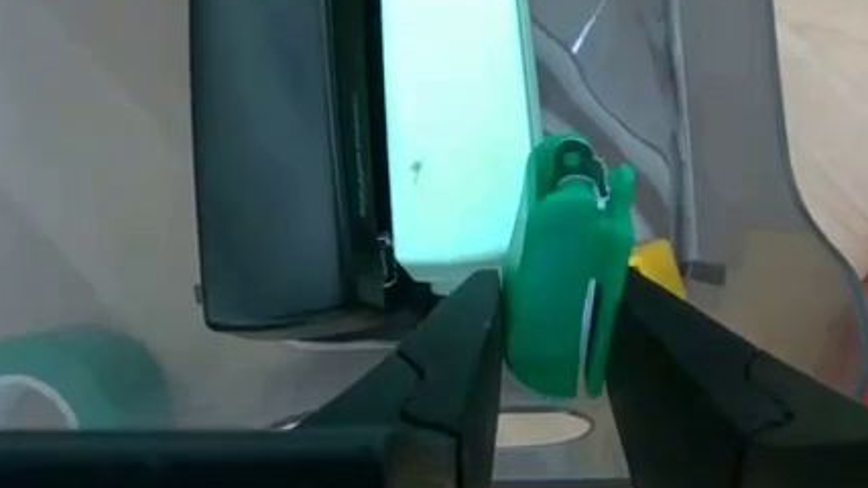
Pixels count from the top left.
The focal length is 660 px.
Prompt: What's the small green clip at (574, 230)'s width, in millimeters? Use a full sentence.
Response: The true width of the small green clip at (574, 230) is 16 millimeters.

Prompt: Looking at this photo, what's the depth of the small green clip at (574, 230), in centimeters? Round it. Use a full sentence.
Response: From where the picture was taken, the small green clip at (574, 230) is about 9 centimeters away.

